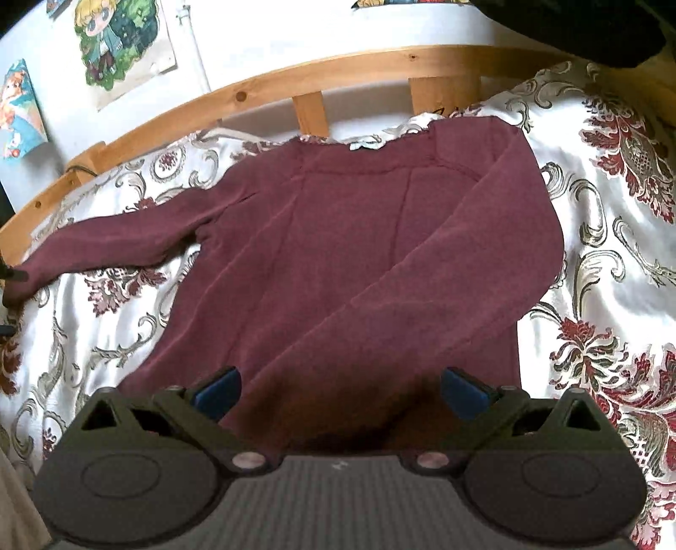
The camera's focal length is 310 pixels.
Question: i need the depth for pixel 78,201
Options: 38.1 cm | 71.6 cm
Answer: 38.1 cm

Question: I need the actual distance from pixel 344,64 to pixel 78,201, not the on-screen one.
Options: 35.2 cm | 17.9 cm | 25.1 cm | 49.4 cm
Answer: 49.4 cm

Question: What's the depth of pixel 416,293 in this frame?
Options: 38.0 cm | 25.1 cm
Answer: 25.1 cm

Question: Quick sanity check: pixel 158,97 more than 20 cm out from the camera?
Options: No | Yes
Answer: Yes

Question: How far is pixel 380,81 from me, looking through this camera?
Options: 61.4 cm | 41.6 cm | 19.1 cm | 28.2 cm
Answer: 41.6 cm

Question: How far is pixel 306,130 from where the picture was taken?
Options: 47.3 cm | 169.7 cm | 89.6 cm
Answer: 47.3 cm

